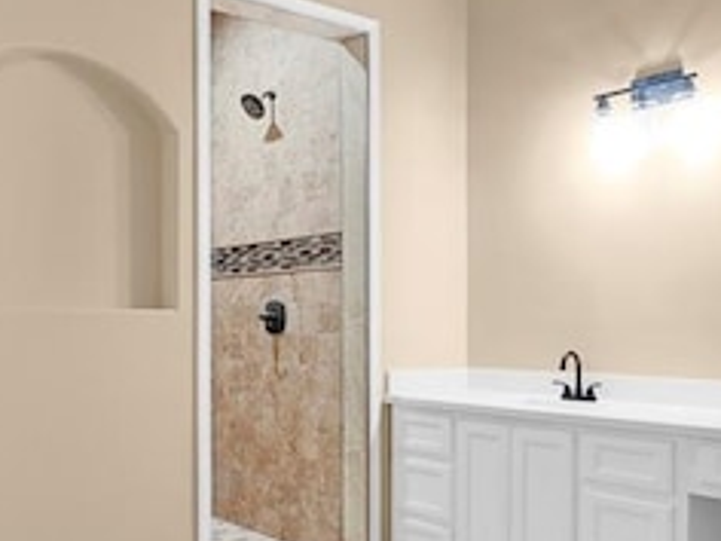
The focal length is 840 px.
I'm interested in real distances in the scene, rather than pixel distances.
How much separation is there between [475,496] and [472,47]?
2082 millimetres

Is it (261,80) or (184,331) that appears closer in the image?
(184,331)

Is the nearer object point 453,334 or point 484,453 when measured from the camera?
point 484,453

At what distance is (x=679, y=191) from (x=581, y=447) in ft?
3.48

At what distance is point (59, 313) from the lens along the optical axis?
266 centimetres

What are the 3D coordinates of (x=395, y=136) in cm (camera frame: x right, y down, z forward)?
(13, -58, 375)

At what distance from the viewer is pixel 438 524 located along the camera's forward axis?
3.35 metres

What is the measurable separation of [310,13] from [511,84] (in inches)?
38.8

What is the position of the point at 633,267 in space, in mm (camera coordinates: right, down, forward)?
(1042, -1, 3408)

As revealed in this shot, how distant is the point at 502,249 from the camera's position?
386cm

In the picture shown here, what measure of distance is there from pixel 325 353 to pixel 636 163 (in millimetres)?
1565

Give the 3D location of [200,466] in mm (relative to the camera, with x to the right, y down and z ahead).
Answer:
(-595, 719, 2990)

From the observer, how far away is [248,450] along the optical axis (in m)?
4.45

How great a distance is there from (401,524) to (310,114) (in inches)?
78.3

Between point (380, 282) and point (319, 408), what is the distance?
76cm

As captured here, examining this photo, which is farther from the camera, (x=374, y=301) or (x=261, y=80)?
(x=261, y=80)

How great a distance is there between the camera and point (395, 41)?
12.4 ft

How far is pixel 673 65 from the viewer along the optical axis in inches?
131

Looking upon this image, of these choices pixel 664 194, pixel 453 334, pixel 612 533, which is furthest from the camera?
pixel 453 334

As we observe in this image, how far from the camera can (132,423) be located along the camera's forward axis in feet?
9.27

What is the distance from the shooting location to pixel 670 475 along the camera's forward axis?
2676 mm

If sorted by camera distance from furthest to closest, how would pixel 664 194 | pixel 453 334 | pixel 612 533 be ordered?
pixel 453 334
pixel 664 194
pixel 612 533

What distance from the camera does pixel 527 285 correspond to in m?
3.76
